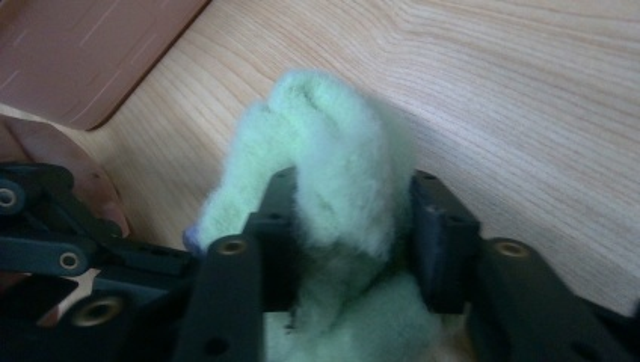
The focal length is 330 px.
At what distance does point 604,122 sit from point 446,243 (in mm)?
72

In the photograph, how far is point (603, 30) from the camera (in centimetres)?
10.6

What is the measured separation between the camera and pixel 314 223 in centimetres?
7.7

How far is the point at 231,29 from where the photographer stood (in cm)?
19.4

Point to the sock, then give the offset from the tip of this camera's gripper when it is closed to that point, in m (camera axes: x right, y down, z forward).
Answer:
[332,136], offset (-0.005, -0.018, -0.026)

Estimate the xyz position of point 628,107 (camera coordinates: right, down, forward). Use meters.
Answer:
(0.091, -0.022, 0.096)

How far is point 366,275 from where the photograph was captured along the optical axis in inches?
3.12

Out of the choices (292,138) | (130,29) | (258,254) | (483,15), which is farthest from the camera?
(130,29)

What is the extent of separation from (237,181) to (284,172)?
0.015 meters

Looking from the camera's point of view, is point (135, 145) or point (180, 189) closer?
point (180, 189)

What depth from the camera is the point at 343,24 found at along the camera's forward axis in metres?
0.157

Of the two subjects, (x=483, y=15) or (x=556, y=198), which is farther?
(x=483, y=15)

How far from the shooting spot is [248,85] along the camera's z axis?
0.561ft

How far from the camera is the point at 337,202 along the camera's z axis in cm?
7.8

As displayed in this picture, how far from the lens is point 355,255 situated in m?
0.078

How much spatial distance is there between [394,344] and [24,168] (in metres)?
0.099

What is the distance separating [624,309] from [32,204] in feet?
0.490

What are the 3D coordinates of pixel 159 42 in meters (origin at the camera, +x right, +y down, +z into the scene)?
(-0.102, -0.088, 0.207)
